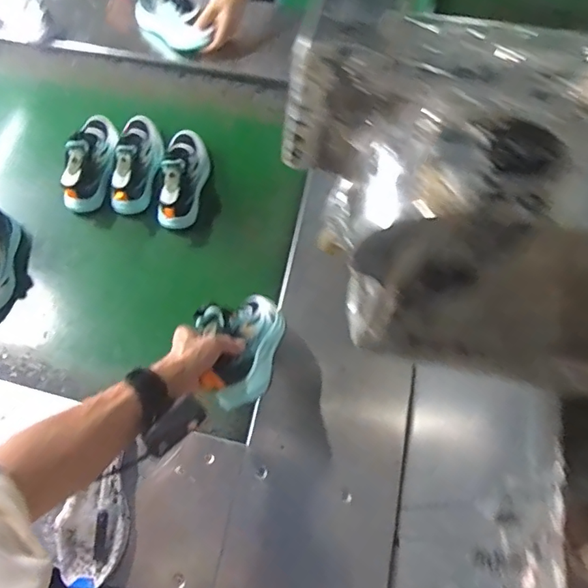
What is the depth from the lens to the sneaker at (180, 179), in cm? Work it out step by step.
Opposite edges: (195, 132), (166, 228)
Actual size across the view ~ 19.4 cm
Apparent size = sqrt((195 - 166)**2 + (228 - 132)**2) = 100 px
Focal length ~ 500 px
Distance from the camera = focal length * actual size / apparent size = 500 * 19.4 / 100 = 97.0 cm
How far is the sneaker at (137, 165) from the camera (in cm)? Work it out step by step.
Opposite edges: (147, 117), (121, 215)
Actual size across the view ~ 20.0 cm
Apparent size = sqrt((147 - 121)**2 + (215 - 117)**2) = 101 px
Distance from the camera = focal length * actual size / apparent size = 500 * 20.0 / 101 = 99.0 cm
